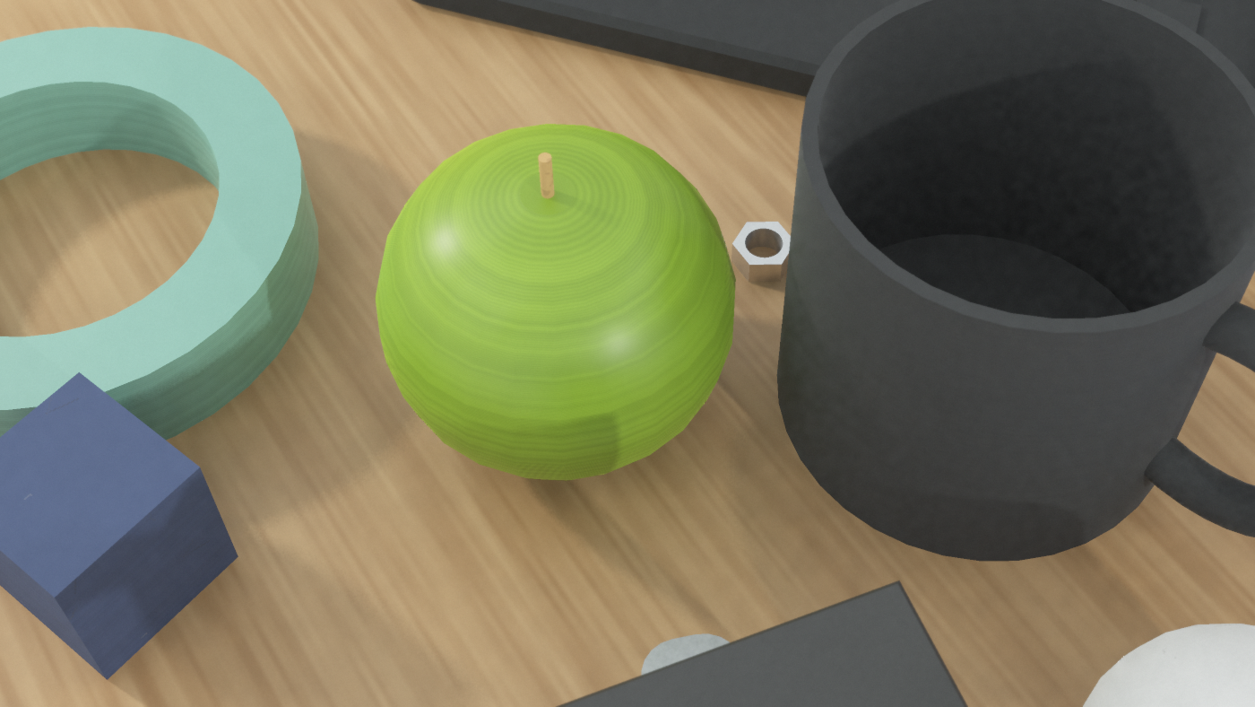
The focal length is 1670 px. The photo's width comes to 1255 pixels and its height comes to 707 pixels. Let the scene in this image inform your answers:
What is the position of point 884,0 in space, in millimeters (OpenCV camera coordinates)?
(66, -91, 430)

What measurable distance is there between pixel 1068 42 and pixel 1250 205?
0.053 metres

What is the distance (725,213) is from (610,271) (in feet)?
0.319

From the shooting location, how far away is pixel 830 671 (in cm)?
25.7

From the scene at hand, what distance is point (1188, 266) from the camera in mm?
350

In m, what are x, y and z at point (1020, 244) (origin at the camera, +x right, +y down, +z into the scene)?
(0.093, -0.026, 0.393)

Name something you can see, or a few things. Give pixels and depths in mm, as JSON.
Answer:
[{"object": "nut", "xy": [761, 238], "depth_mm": 397}]

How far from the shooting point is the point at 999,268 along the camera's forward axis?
38.9 centimetres

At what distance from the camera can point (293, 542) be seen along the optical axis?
0.355 metres

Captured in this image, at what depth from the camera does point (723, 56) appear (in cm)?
42.4

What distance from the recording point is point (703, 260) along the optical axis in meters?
0.326

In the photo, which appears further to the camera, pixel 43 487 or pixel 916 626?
pixel 43 487

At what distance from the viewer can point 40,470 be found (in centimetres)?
32.4

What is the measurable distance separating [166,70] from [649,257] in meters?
0.152

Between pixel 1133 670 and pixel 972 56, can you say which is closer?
pixel 1133 670

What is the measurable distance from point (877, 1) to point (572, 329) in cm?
16.4

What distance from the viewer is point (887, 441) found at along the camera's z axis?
32.8cm
